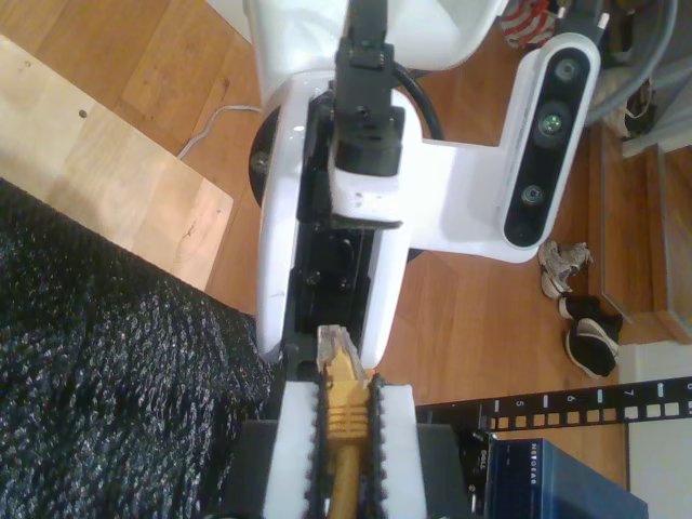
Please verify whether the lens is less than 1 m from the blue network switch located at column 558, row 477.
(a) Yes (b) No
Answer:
(a)
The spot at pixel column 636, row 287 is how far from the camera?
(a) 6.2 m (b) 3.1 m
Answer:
(b)
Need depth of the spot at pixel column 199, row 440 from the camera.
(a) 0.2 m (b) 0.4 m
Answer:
(a)
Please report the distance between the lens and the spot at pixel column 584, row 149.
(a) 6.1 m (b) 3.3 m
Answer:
(b)
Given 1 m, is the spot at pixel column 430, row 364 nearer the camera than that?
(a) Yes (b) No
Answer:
(b)
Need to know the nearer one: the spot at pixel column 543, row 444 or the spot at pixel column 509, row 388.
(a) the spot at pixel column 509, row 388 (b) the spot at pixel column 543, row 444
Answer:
(b)
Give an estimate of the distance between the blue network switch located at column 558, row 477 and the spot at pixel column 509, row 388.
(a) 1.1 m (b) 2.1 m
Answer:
(b)
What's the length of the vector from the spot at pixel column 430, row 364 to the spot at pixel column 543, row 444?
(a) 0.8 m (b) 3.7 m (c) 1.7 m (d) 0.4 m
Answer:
(c)
